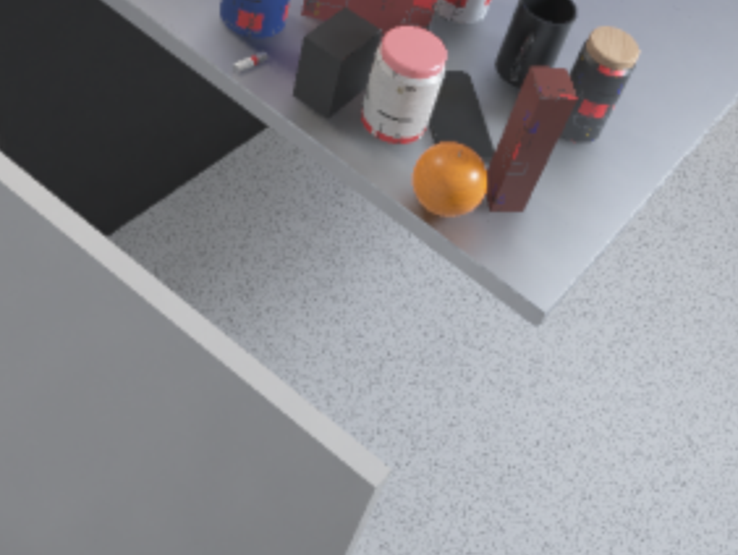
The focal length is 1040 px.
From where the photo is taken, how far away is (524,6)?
1.24 metres

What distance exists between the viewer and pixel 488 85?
1.30 meters

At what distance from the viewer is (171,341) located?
0.87 meters

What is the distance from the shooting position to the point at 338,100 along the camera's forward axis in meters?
1.21

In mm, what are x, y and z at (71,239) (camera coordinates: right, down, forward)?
(-237, -32, 873)

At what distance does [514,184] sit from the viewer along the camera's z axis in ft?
3.75

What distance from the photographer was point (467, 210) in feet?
3.71

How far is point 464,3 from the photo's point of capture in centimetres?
133.0

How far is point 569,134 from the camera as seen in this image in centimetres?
126.1
